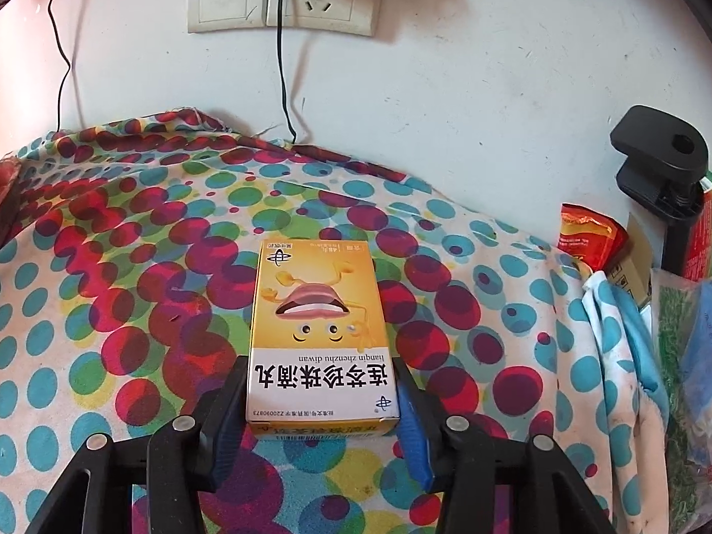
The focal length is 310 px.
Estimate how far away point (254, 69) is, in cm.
20.9
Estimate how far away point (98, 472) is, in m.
0.05
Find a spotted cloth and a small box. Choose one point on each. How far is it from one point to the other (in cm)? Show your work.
Spotted cloth: at (143, 222), depth ≈ 18.7 cm
Small box: at (321, 375), depth ≈ 10.0 cm
Gap across the image ≈ 14.4 cm
Depth gap = 18.7 - 10.0 = 8.7 cm
Distance = sqrt(gap across the image^2 + depth gap^2) = sqrt(14.4^2 + 8.7^2) = 16.8 cm
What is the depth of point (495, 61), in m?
0.14
